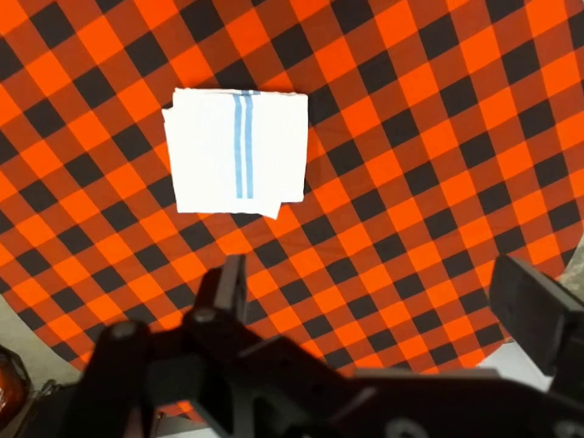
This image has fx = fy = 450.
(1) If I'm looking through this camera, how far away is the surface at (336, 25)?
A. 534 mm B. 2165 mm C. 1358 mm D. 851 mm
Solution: A. 534 mm
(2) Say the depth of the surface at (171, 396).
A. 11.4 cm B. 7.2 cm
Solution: A. 11.4 cm
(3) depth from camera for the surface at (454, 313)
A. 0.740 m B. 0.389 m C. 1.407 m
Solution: A. 0.740 m
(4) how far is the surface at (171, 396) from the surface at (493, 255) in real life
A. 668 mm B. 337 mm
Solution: A. 668 mm
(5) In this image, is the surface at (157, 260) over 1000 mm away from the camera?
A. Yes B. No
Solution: B. No
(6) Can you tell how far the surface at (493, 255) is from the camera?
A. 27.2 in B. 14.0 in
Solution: A. 27.2 in
